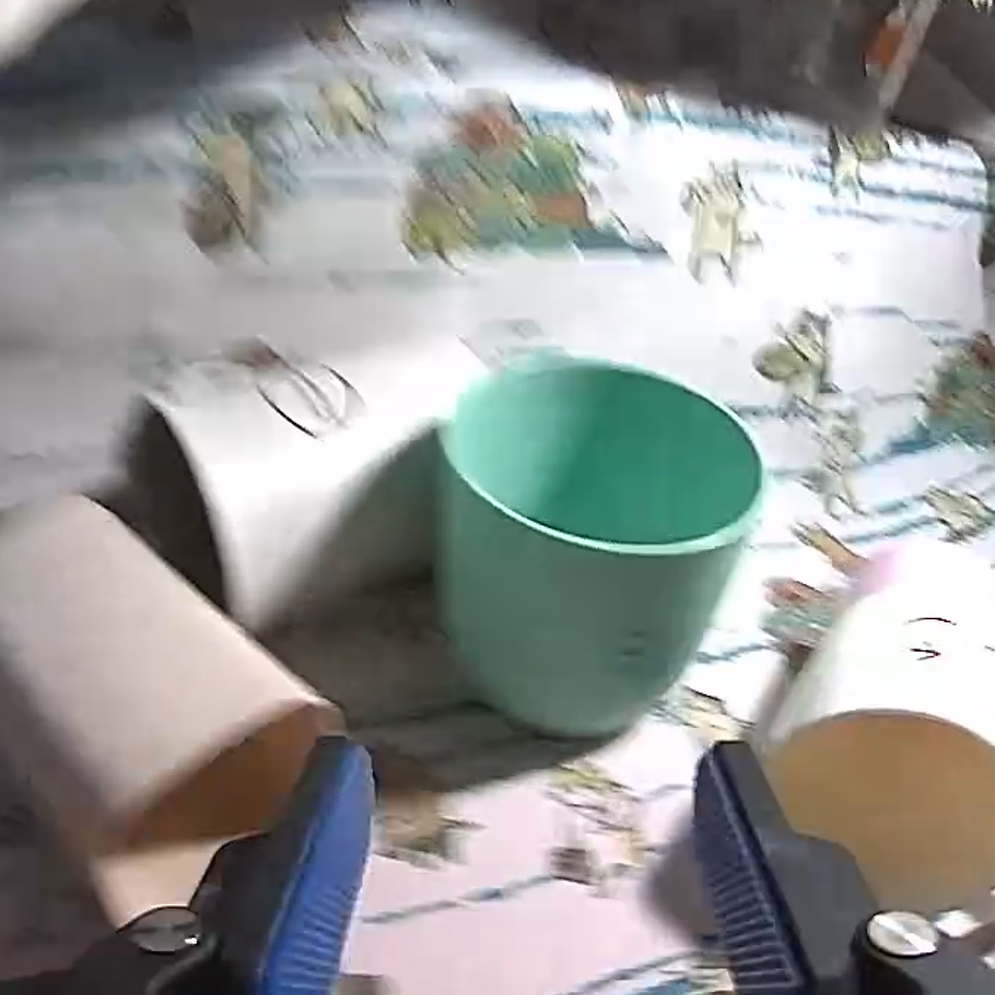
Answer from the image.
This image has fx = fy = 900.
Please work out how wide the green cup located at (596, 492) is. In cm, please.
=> About 7.8 cm
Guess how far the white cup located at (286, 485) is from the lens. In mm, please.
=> About 246 mm
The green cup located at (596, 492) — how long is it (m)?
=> About 0.112 m
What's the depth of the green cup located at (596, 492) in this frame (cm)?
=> About 29.5 cm
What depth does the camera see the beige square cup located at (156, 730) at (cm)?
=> About 17.5 cm
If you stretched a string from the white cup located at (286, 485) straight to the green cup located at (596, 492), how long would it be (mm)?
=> About 102 mm
